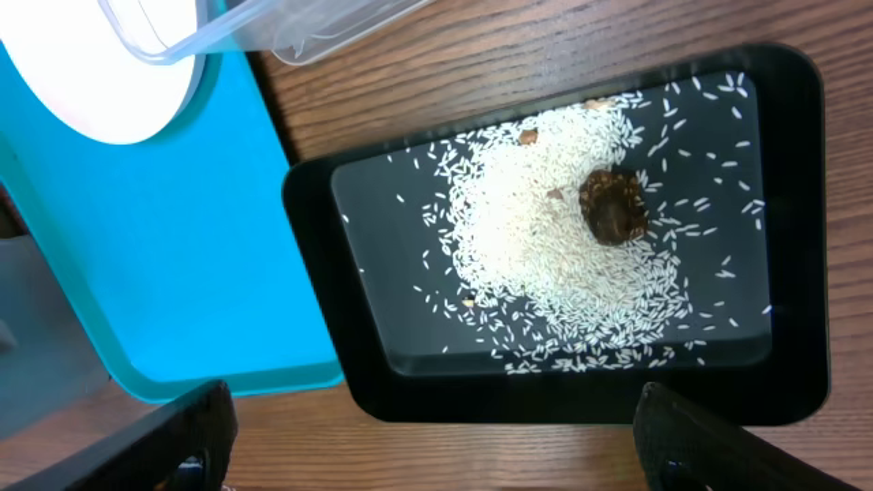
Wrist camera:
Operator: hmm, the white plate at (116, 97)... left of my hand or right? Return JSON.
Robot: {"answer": "left"}
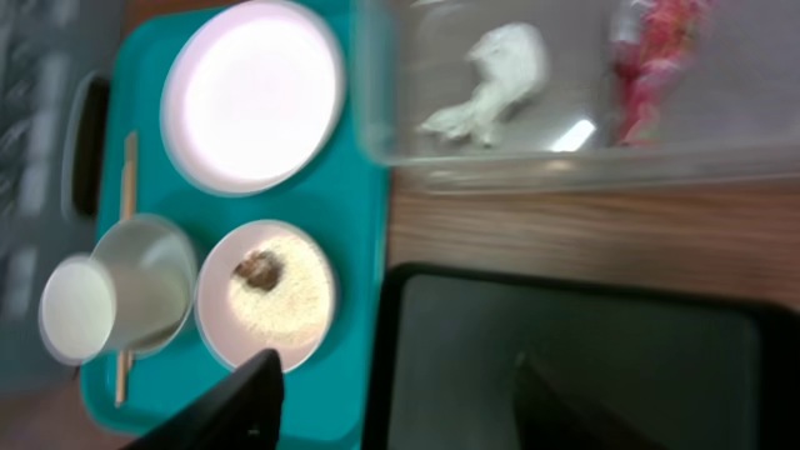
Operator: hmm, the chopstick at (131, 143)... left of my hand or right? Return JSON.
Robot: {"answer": "left"}
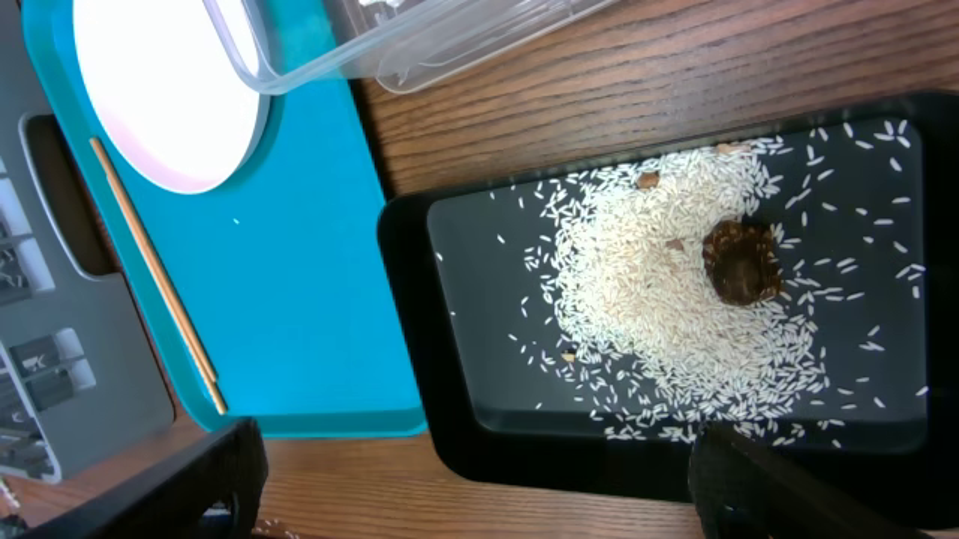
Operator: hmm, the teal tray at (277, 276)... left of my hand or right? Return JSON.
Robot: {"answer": "left"}
